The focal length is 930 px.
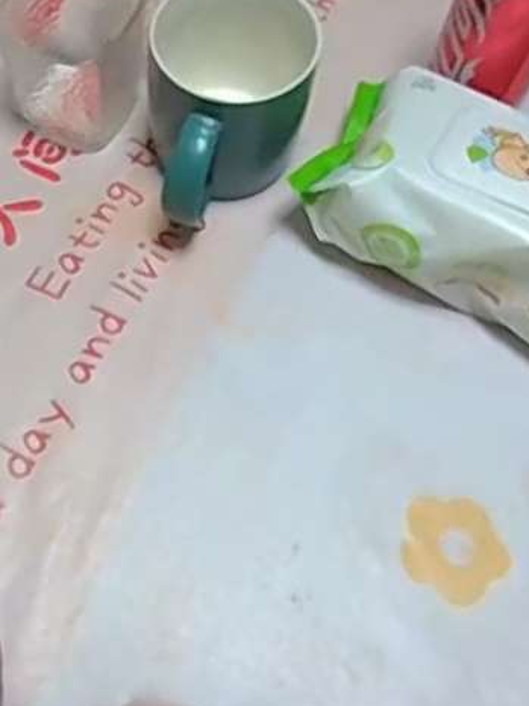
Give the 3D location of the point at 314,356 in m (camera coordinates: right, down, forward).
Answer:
(0.024, 0.001, 0.474)

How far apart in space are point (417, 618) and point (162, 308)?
187mm

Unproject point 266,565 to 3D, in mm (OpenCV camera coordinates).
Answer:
(-1, 95, 430)

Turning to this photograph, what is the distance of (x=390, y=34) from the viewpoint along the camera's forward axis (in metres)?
0.567

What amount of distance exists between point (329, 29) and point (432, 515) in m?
0.299

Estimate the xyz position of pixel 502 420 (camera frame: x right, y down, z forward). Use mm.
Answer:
(113, 31, 474)

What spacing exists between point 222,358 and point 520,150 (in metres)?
0.172

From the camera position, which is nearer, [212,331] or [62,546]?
[62,546]

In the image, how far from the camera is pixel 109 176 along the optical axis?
0.505m

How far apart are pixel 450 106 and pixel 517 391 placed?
0.472ft

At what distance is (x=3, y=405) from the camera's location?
1.460ft

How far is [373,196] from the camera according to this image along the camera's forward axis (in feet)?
1.453

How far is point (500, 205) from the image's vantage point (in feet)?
1.422

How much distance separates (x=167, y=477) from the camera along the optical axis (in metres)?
0.440

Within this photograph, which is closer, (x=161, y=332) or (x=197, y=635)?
(x=197, y=635)

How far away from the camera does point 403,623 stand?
0.427 meters

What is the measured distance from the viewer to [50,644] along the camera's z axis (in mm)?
403

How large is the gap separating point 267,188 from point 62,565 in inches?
8.84

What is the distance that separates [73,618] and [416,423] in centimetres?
18.5

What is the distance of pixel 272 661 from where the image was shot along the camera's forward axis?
16.29 inches

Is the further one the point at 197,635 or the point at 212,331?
the point at 212,331
